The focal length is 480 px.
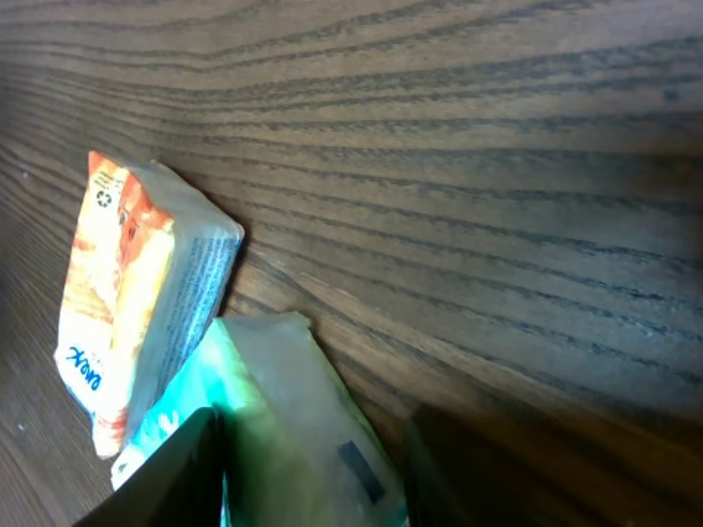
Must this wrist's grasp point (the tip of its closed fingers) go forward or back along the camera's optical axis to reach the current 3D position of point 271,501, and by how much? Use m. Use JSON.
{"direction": "back", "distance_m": 0.017}

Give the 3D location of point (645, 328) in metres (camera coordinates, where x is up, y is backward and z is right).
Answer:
(-0.010, -0.075, 0.045)

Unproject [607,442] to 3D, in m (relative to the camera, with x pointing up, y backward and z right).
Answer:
(-0.029, -0.079, 0.041)

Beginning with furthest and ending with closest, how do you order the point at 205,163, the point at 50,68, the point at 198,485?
the point at 50,68, the point at 205,163, the point at 198,485

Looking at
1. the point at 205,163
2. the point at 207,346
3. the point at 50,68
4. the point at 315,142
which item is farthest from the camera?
the point at 50,68

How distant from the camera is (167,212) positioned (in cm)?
11.3

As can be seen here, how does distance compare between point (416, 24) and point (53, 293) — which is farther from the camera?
point (53, 293)

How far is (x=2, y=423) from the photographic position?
0.274m

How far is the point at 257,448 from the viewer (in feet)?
0.266

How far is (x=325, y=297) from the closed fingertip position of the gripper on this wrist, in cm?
3.2

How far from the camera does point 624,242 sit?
7.7cm

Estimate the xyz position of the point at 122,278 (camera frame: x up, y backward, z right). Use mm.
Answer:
(-4, -120, -60)

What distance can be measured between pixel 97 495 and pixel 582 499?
0.640 ft

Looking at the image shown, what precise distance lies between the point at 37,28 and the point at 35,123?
0.046 m

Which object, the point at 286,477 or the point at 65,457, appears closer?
the point at 286,477

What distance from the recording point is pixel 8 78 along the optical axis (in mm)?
249

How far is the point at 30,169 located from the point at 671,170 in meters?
0.268

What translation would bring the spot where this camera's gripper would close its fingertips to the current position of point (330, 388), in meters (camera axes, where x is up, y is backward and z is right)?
(0.008, -0.007, 0.001)

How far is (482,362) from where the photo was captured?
0.299 ft

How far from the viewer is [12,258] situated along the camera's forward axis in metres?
0.252

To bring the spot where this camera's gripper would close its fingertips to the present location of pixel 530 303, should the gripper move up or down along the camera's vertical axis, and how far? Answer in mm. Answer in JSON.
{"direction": "up", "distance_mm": 27}

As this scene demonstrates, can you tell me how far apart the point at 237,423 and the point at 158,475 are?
2.0 cm

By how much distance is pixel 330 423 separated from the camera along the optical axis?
91mm

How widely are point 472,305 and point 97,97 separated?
171mm

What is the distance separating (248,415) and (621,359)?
0.062 m

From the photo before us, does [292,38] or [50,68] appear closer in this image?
[292,38]

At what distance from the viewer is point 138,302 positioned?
117 millimetres
